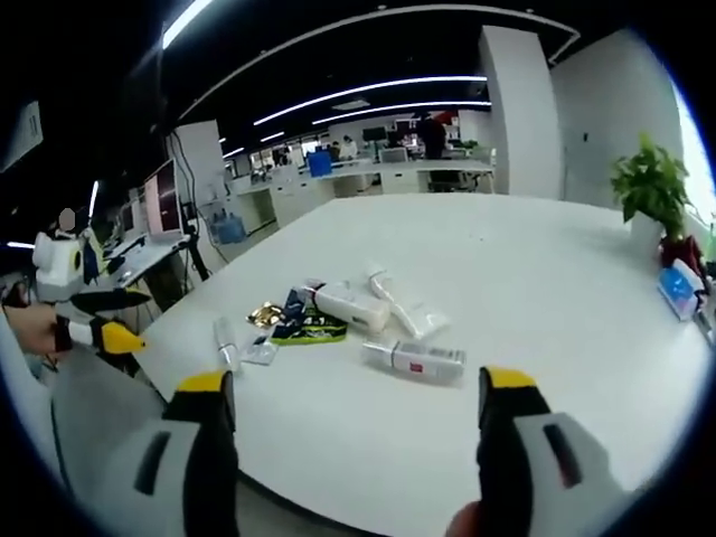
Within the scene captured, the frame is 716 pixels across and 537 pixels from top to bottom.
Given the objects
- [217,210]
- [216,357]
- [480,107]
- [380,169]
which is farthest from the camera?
[480,107]

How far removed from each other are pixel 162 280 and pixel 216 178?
9.118ft

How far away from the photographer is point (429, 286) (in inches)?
15.73

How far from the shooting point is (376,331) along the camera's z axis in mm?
318

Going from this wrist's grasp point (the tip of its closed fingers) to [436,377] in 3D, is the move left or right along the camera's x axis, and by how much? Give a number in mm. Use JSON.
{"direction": "right", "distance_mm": 82}

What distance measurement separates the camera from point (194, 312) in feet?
1.429

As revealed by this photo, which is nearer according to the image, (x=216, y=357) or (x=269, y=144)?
(x=216, y=357)

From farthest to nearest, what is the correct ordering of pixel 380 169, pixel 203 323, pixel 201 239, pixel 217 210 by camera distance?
1. pixel 217 210
2. pixel 380 169
3. pixel 201 239
4. pixel 203 323

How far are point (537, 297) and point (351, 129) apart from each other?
6.236 metres

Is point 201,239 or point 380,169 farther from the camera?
point 380,169

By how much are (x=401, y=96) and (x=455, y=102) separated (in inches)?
53.52

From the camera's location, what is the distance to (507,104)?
5.298ft

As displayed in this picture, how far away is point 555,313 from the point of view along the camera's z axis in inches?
10.38

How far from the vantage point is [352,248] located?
60.0 cm

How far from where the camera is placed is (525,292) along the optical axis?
0.327 m

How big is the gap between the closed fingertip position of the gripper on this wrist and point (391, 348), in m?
0.138

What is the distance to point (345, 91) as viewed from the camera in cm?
388.7

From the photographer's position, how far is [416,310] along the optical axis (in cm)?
32.4

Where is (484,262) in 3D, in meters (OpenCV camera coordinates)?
(0.269, -0.010, 0.437)

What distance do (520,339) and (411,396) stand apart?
0.170 m

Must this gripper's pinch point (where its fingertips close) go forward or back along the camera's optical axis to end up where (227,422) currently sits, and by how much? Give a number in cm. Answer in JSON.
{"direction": "back", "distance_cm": 5.8}

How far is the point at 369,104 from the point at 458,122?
88.16 inches

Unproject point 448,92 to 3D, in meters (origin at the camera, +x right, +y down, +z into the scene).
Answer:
(2.219, -4.215, 4.164)

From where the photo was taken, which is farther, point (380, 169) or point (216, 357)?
point (380, 169)

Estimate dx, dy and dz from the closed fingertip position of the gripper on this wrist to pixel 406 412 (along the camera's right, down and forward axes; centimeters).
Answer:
(4.1, 9.6, 7.9)

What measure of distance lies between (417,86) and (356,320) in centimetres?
616.1

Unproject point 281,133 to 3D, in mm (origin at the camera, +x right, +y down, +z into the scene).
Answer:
(-1912, -3427, 5109)
